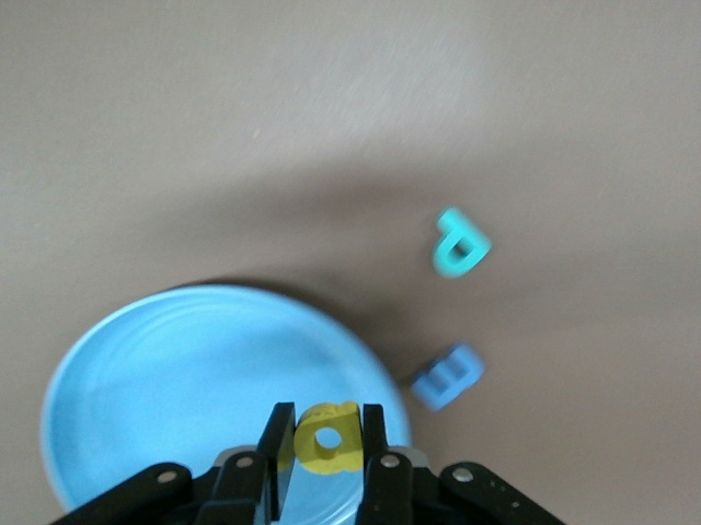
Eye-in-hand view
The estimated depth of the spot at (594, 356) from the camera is 245 millimeters.
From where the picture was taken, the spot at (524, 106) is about 210 millimeters away.
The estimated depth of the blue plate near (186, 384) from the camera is 243 millimeters.
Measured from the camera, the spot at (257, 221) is 224 millimeters away.
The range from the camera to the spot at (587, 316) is 238 millimeters.
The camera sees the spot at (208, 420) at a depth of 249 millimeters.
